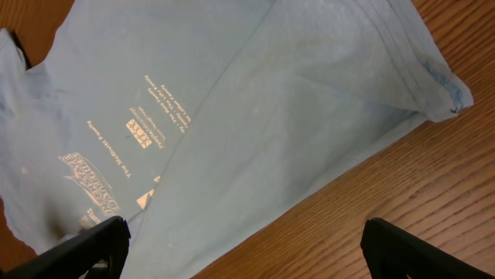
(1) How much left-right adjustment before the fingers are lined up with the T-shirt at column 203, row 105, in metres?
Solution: left by 0.048 metres
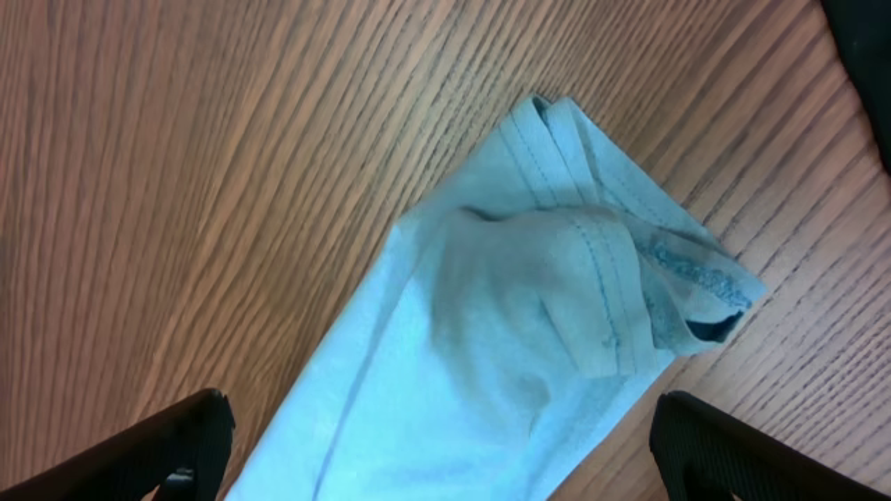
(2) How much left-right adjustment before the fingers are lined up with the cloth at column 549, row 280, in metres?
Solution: right by 0.037 metres
